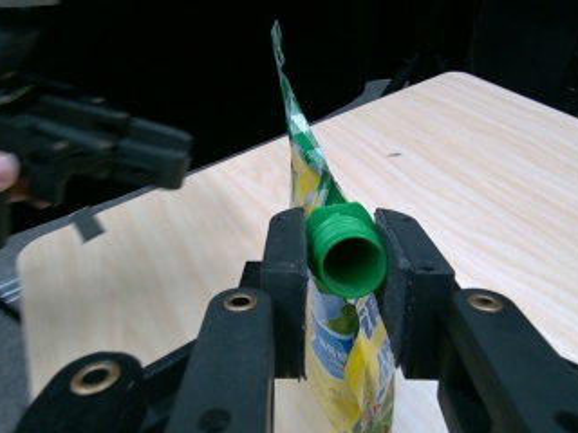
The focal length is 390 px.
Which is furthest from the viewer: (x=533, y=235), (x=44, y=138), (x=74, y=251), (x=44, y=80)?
(x=74, y=251)

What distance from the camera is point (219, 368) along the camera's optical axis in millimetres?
55

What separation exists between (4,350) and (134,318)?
95.7 centimetres

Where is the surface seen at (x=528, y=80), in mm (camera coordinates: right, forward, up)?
(834, 1319, 475)

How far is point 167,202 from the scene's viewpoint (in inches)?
16.18

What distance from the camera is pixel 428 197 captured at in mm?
375

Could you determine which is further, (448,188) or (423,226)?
(448,188)

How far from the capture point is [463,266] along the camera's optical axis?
313mm

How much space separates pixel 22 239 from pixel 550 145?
1.43 metres

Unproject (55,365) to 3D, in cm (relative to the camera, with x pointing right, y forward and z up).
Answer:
(-16.9, 29.1, -10.8)

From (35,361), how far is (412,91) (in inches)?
20.07

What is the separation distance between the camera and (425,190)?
0.38 metres

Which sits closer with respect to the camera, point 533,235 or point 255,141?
point 533,235

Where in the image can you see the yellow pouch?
(335, 349)

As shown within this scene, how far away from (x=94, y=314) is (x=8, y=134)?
0.17 m

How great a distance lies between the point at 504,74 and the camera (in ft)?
4.42

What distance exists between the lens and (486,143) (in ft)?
1.41

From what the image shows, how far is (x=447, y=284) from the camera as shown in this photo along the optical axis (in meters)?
0.07
